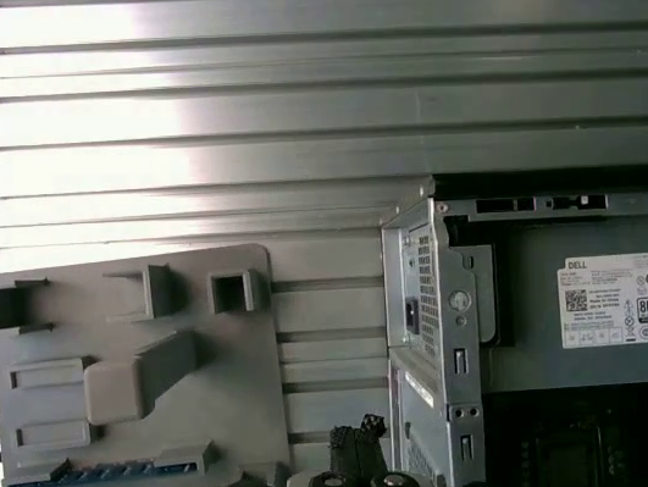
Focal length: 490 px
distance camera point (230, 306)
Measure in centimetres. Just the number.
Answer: 36.2
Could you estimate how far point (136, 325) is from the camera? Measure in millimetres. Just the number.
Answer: 369
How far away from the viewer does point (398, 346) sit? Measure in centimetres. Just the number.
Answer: 36.3
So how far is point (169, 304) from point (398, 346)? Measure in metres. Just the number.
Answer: 0.176
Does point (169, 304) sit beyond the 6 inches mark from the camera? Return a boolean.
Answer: True
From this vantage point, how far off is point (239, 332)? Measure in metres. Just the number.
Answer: 0.371
